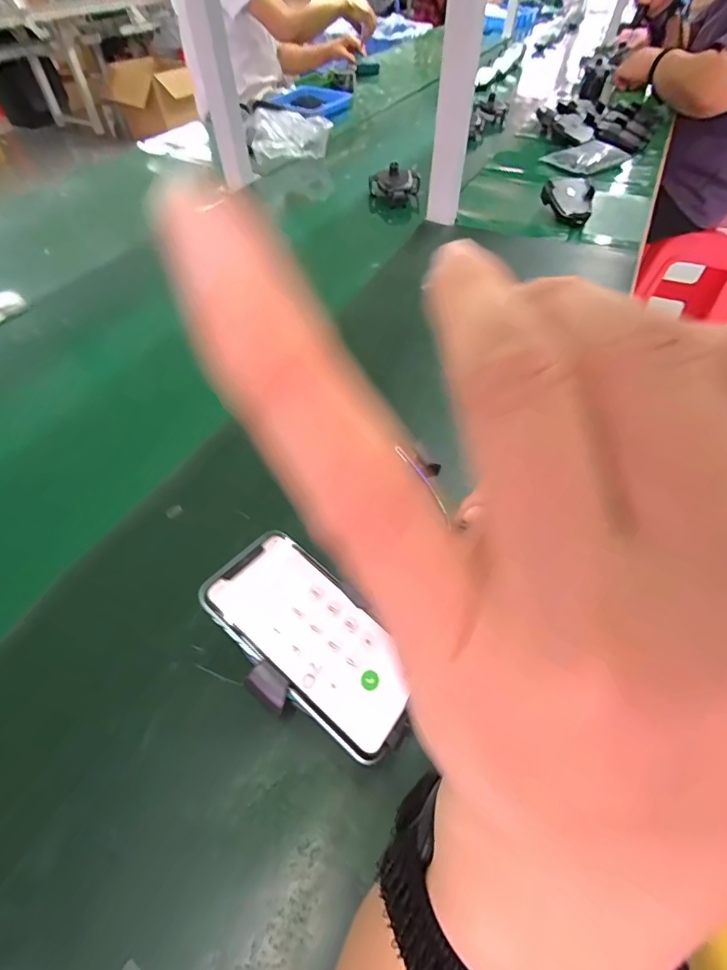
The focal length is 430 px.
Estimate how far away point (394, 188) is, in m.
0.802
